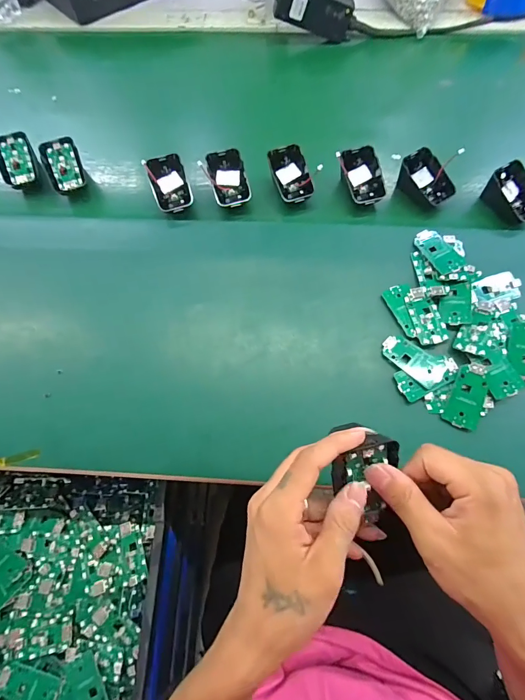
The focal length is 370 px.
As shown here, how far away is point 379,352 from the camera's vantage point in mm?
383

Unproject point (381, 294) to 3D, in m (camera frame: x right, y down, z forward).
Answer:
(0.132, -0.062, 0.405)

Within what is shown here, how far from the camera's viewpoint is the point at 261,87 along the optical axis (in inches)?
24.41

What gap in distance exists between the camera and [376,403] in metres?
0.373

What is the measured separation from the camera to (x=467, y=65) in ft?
2.151

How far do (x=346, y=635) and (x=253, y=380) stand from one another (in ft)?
0.999

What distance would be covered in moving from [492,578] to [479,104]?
2.710 ft

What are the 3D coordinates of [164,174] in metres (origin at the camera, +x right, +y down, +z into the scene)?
(-0.122, -0.219, 0.464)

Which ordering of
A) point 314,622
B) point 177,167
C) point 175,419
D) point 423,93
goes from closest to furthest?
point 314,622 < point 175,419 < point 177,167 < point 423,93

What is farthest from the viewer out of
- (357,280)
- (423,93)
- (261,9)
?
(423,93)

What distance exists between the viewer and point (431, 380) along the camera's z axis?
1.195 ft

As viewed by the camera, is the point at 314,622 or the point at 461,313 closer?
the point at 314,622

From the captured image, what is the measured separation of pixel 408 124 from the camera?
0.713 meters

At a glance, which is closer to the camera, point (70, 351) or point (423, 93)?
point (70, 351)

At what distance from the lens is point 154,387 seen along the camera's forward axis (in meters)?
0.388

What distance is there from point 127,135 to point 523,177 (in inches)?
22.21

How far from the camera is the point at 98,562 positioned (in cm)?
42.0

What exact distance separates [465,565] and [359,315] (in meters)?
0.249

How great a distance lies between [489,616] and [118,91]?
2.631ft

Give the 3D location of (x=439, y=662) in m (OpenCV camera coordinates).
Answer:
(0.221, 0.389, 0.454)

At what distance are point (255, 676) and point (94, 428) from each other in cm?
25.4

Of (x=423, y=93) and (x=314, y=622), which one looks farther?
(x=423, y=93)

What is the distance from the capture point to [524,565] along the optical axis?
0.211 meters
